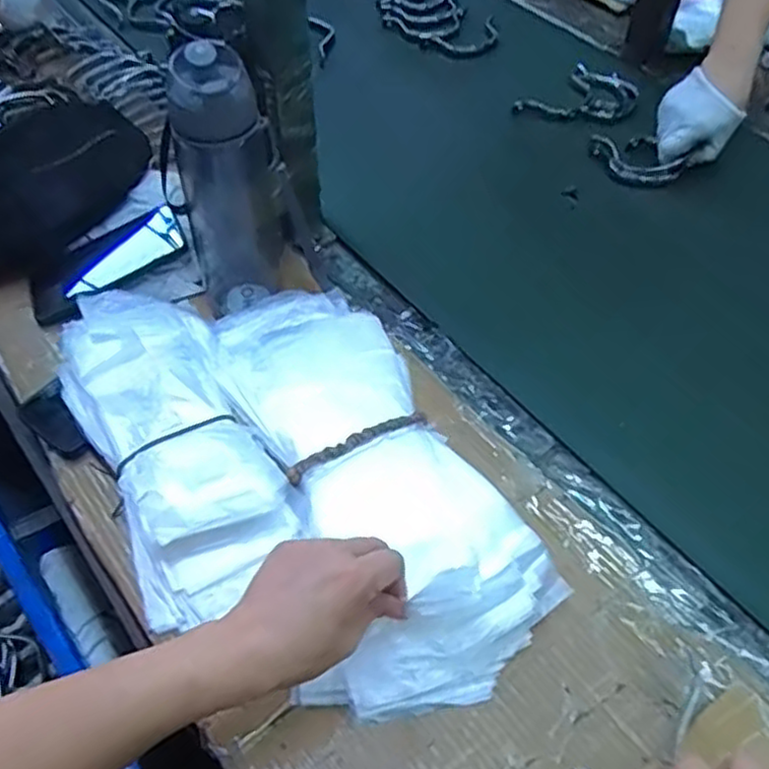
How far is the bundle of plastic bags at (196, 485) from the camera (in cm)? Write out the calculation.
Edge pixels: (99, 294), (222, 616)
Actual span ≈ 27.7 cm
Apparent span = √((222 - 99)² + (616 - 294)²) = 345 px
Focal length ≈ 730 px
Distance from the camera = focal length × actual span / apparent span = 730 × 27.7 / 345 = 58.6 cm
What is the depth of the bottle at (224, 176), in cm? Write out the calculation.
Edge pixels: (198, 39), (256, 301)
Actual span ≈ 22.8 cm
Apparent span = √((256 - 198)² + (301 - 39)²) = 268 px
Distance from the camera = focal length × actual span / apparent span = 730 × 22.8 / 268 = 62.1 cm
